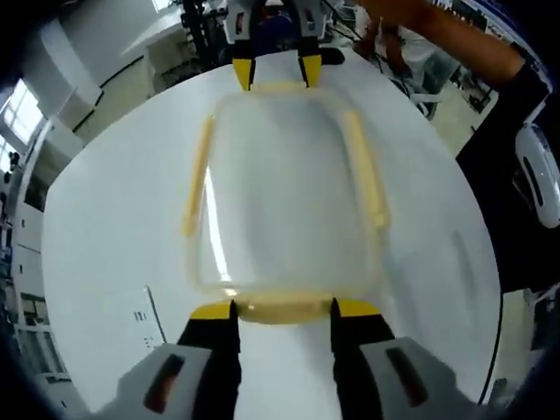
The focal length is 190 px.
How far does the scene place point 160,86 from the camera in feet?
5.129

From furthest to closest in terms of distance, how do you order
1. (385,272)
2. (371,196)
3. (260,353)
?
1. (371,196)
2. (385,272)
3. (260,353)

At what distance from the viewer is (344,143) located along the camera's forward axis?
0.260 meters

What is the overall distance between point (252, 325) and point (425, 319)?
0.229 m

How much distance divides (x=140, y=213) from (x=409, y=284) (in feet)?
1.305

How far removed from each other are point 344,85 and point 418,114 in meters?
0.166

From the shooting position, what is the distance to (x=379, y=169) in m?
0.246

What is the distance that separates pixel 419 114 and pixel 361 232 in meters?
0.302

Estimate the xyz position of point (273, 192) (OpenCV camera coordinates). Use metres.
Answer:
(-0.008, -0.022, 0.239)

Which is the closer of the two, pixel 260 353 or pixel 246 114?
pixel 260 353

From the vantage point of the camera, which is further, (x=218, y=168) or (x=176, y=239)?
(x=218, y=168)

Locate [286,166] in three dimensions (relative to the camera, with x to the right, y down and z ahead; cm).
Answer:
(0.8, -5.7, 25.0)

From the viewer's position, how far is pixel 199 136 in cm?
28.5

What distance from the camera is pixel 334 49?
33.3 centimetres

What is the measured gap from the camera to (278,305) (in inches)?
4.46

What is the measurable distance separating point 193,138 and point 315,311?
302mm

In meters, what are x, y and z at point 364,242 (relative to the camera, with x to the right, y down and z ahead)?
(0.099, 0.038, 0.210)

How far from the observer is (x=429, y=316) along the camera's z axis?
0.174m

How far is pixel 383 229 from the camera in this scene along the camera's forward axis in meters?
0.219

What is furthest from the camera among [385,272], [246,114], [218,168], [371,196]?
[246,114]

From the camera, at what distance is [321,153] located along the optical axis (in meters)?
0.255

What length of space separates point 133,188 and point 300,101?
1.071 ft
